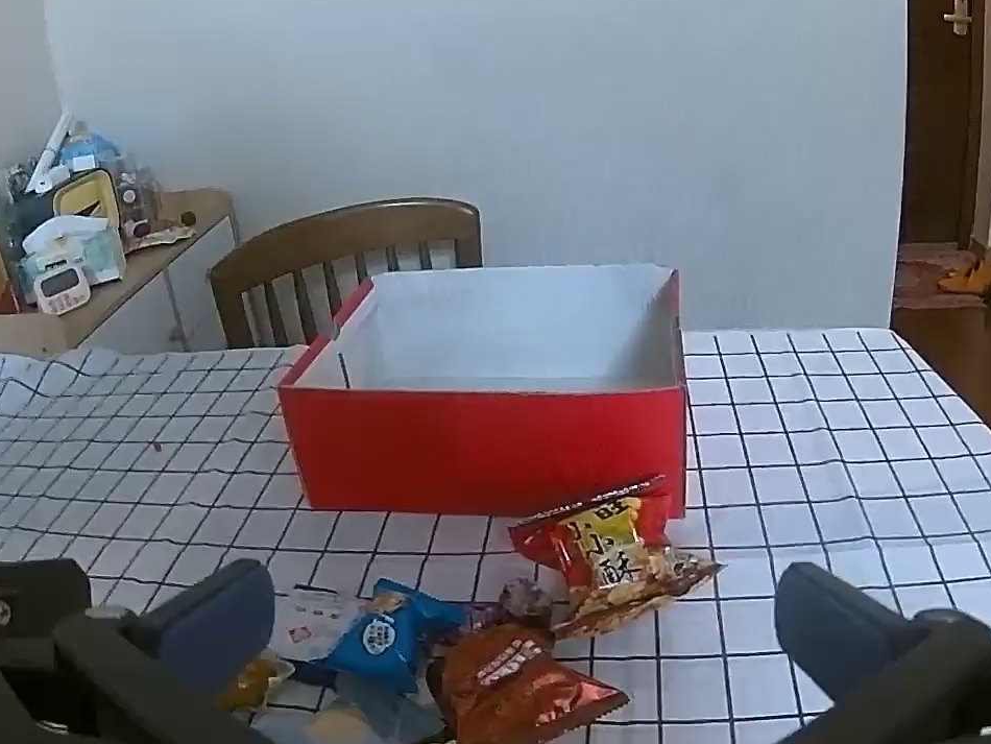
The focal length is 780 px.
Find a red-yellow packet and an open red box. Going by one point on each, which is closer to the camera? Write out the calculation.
Red-yellow packet: pixel (612, 557), depth ≈ 42.6 cm
Open red box: pixel (487, 437), depth ≈ 51.3 cm
Depths: 42.6 < 51.3
Closer: red-yellow packet
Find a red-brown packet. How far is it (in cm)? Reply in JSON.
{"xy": [513, 682], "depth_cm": 35.5}
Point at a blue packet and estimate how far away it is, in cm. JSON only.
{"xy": [383, 636], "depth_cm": 40.4}
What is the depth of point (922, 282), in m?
2.703
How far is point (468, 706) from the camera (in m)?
0.343
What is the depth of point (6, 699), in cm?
6.0
